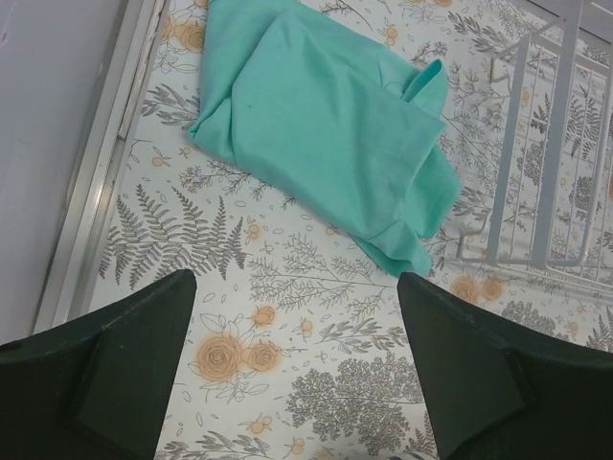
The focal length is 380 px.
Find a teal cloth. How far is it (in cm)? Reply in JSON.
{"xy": [309, 105], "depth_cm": 35.8}
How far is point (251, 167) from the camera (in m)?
0.347
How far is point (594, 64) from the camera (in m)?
0.500
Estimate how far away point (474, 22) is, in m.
0.447
